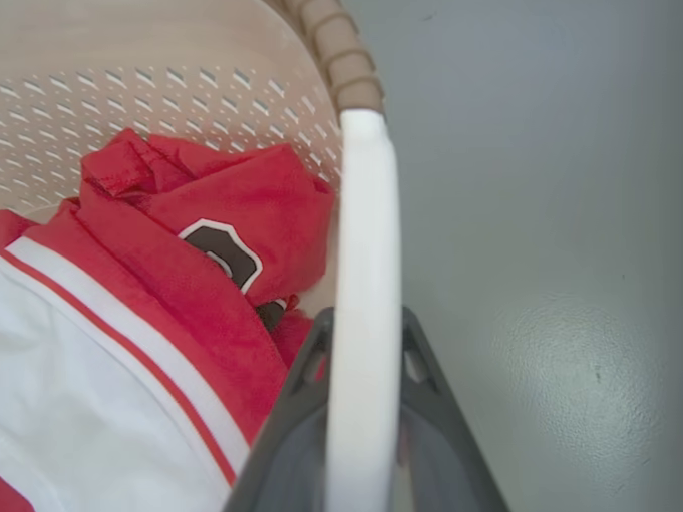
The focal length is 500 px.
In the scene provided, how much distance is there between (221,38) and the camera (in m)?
0.15

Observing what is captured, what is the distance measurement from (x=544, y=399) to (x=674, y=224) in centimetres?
9.1

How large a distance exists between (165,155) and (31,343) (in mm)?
88

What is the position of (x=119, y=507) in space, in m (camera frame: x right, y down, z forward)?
(-0.077, 0.088, 0.166)

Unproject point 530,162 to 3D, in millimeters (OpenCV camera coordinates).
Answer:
(84, -41, 220)

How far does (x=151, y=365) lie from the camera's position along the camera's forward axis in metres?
0.17

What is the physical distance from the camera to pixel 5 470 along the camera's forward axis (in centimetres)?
19.0

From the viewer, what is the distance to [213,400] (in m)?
0.17

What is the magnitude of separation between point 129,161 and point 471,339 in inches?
6.19

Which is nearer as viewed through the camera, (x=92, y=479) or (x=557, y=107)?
(x=92, y=479)

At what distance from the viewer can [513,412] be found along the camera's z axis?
203 mm

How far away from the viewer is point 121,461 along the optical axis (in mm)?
165

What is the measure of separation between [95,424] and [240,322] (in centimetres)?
6.1

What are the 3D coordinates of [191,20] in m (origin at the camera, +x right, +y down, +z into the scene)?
(-0.044, -0.069, 0.147)

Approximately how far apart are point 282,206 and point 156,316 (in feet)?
0.20

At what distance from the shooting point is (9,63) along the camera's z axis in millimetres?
177

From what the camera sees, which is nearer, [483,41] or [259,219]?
[259,219]

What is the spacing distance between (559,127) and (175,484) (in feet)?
0.69

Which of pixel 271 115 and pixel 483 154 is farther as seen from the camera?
pixel 483 154

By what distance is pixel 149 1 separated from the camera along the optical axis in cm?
14.3

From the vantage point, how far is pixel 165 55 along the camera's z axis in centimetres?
16.3
